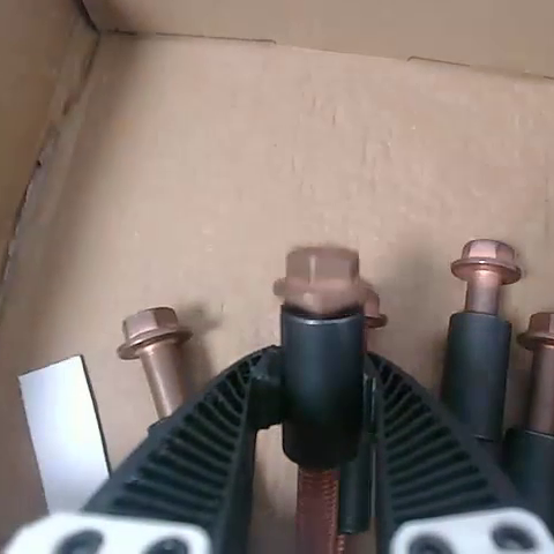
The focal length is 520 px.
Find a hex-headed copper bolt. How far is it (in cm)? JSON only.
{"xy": [487, 266], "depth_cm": 15.8}
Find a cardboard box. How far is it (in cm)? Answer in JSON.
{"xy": [157, 152], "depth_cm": 18.4}
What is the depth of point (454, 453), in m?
0.093
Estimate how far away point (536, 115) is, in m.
0.198
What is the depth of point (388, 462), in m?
0.093
